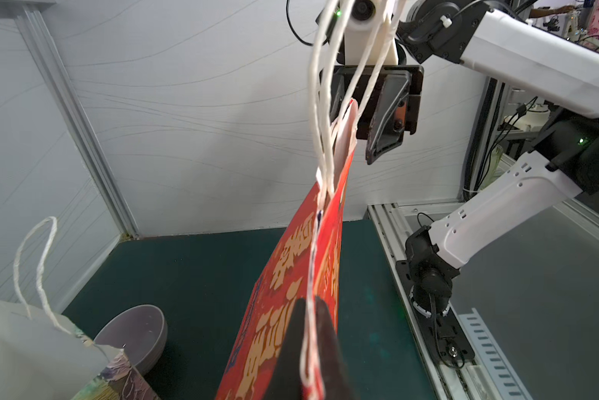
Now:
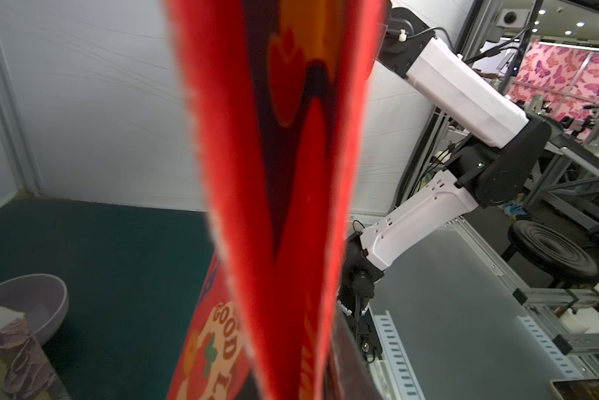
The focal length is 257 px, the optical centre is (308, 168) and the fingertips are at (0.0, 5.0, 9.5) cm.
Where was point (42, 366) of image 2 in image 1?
[145, 392]
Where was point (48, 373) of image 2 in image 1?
[152, 397]
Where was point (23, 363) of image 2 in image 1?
[131, 391]
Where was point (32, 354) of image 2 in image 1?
[136, 382]
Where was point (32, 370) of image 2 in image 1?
[139, 396]
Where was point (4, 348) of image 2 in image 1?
[113, 380]
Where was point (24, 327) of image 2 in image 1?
[125, 361]
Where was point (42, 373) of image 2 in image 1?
[147, 398]
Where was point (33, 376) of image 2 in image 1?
out of view
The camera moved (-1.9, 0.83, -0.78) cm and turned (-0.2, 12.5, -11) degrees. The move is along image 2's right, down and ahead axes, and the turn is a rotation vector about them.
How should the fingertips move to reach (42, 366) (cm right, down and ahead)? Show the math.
Match in image 1: (145, 392)
Lens distortion: small, but non-square pixels can throw off triangulation
Estimated depth ≈ 19.8 cm
Right of the camera ≈ -20.6 cm
Down from the camera ≈ 14.3 cm
From the fingertips = (right, down, depth) − fingertips = (-20.6, 14.3, 19.8) − (0.0, 5.0, 9.5) = (-20.6, 9.3, 10.3) cm
Between the fingers? no
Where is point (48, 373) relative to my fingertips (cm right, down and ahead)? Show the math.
Match in image 1: (152, 397)
Lens distortion: small, but non-square pixels can throw off triangulation
Estimated depth ≈ 20.5 cm
Right of the camera ≈ -20.8 cm
Down from the camera ≈ 15.4 cm
From the fingertips = (right, down, depth) − fingertips = (-20.8, 15.4, 20.5) − (0.0, 5.0, 9.5) = (-20.8, 10.4, 11.0) cm
Between the fingers? no
